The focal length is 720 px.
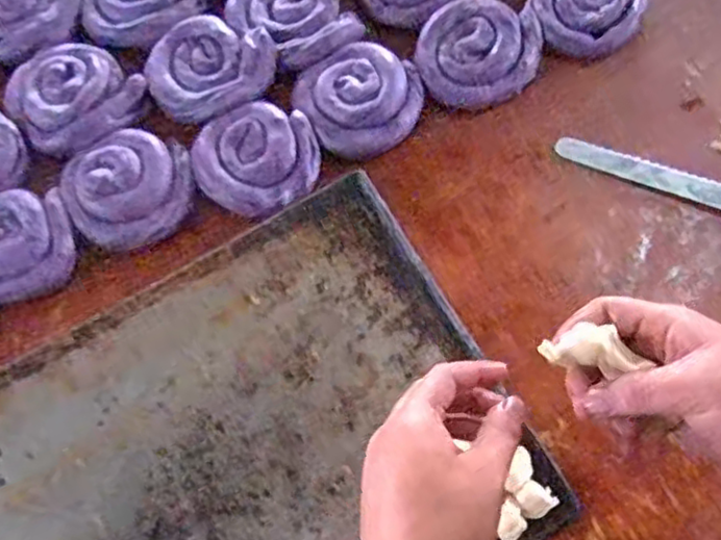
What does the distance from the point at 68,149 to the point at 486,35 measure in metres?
0.39

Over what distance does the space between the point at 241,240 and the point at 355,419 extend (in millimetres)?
179

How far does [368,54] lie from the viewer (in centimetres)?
68.2

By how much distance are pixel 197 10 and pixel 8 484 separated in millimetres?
461

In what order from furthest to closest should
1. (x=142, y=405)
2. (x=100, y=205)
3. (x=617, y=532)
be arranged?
(x=100, y=205) → (x=142, y=405) → (x=617, y=532)

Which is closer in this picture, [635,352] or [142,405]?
[635,352]

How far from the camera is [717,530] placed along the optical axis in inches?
20.16

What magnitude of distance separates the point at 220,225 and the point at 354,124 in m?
0.15

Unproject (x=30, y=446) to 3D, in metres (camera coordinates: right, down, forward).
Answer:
(-0.248, 0.135, 0.581)

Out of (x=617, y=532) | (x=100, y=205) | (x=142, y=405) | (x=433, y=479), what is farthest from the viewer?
(x=100, y=205)

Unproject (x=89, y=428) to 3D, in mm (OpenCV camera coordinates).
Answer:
(-208, 123, 585)

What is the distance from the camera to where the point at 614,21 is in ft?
2.20

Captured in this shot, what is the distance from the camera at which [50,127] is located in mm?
692

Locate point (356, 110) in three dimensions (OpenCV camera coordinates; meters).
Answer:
(-0.002, -0.144, 0.659)

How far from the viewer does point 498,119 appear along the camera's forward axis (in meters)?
0.67

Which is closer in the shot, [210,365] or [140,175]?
[210,365]

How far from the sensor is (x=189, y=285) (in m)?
0.62

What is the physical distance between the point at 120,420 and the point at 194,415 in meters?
0.06

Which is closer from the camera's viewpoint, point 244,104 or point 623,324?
point 623,324

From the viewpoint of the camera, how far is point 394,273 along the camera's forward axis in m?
0.60

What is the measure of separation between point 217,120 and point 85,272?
17.6cm

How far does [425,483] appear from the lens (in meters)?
0.39

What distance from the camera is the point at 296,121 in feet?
2.18
